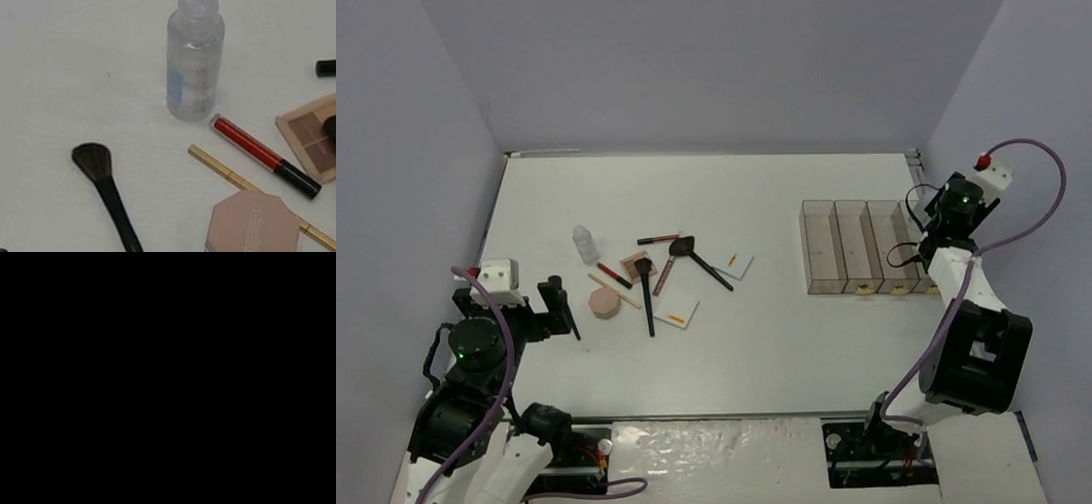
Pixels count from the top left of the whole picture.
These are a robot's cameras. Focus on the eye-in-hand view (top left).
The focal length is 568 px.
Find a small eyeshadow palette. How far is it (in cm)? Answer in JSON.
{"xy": [316, 128], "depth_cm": 46.1}
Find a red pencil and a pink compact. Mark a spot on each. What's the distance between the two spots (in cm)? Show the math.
Red pencil: at (265, 154), depth ≈ 44.3 cm
Pink compact: at (251, 239), depth ≈ 39.3 cm
Gap in the image plane ≈ 6.5 cm
Depth gap = 44.3 − 39.3 = 5.0 cm
Total distance = √(gap in the image plane² + depth gap²) = √(6.5² + 5.0²) = 8.2 cm
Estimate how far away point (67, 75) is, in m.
0.48
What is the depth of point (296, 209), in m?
0.44
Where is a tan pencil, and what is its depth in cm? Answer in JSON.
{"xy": [228, 173], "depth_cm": 44.0}
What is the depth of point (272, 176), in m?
0.45
